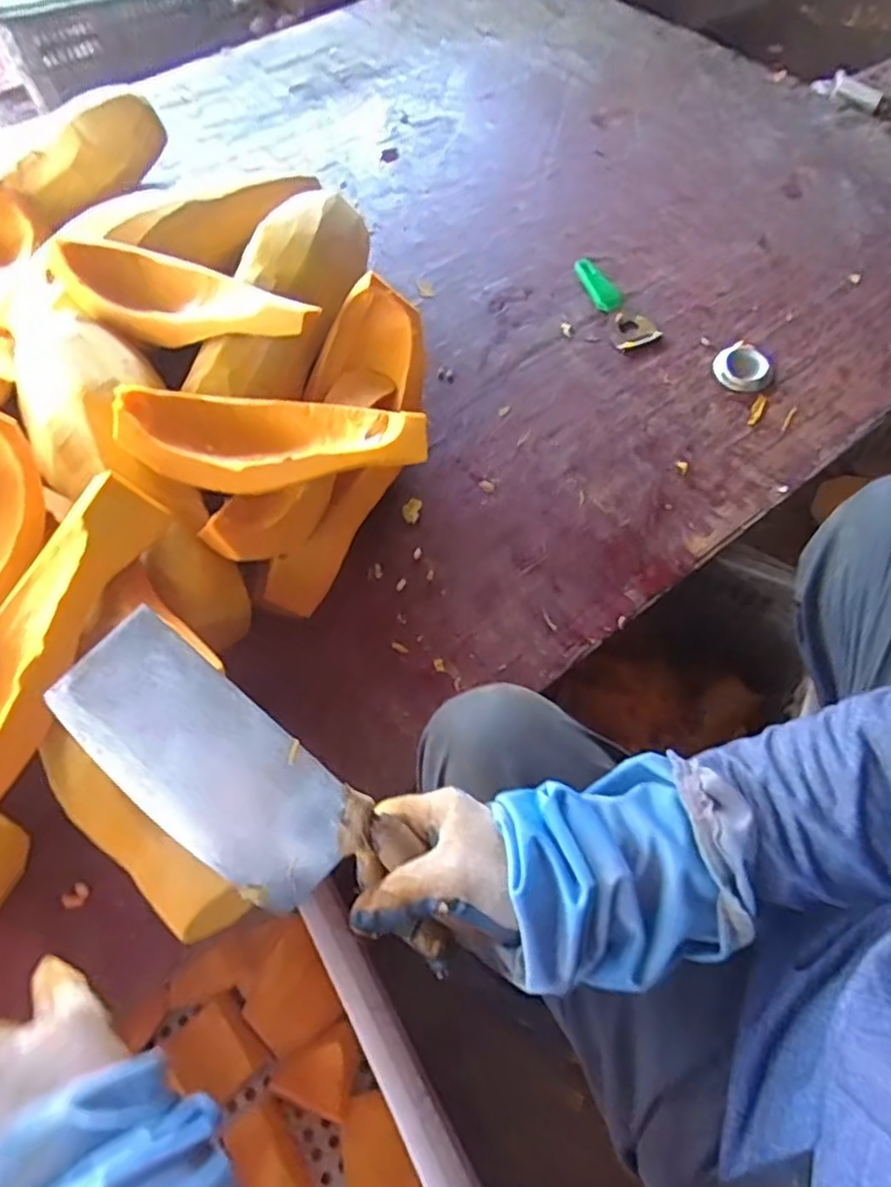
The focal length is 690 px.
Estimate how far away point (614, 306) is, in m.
0.832
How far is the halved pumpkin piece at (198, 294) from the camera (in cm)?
67.8
